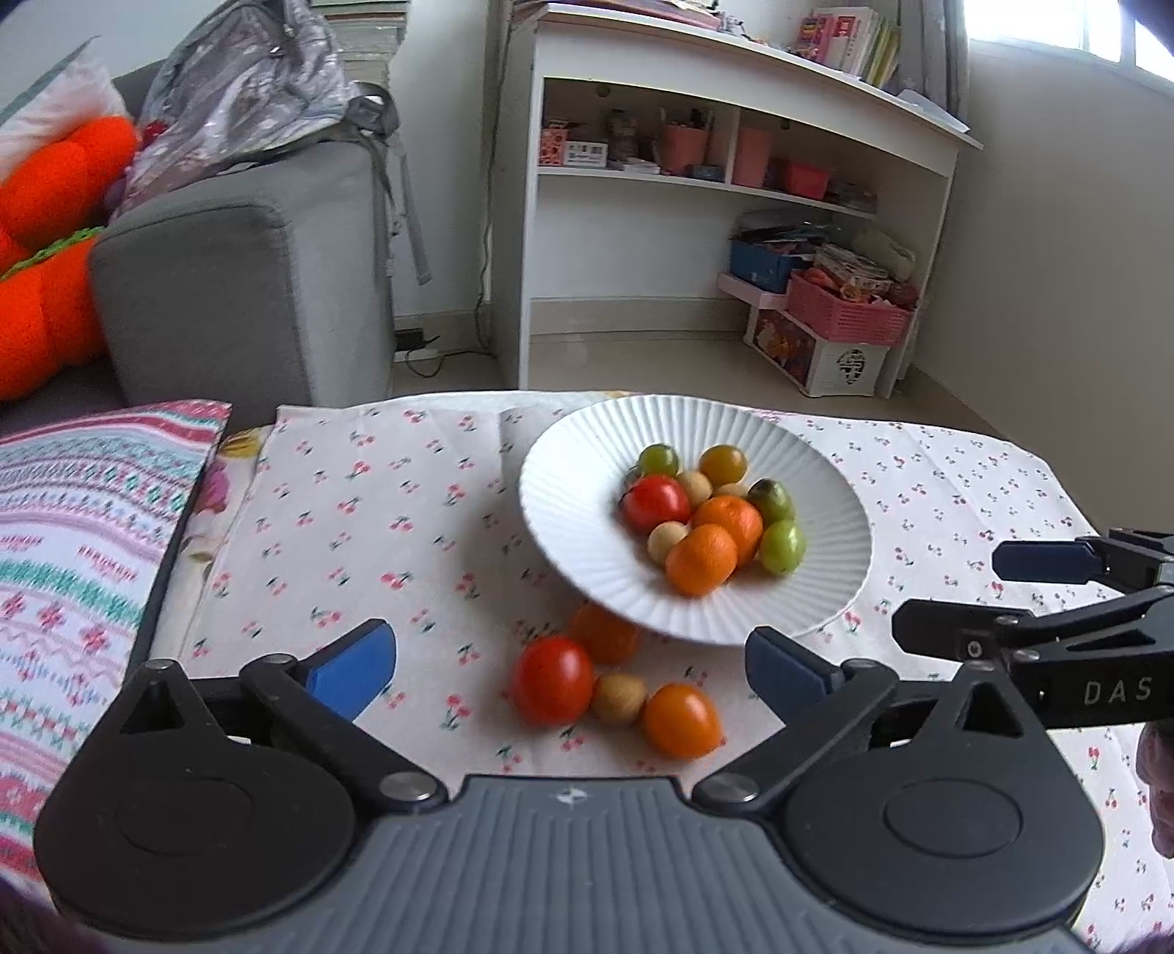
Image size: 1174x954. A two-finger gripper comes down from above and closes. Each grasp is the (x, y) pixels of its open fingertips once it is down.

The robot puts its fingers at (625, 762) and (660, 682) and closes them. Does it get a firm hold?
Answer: Yes

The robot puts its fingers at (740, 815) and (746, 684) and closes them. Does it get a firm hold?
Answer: No

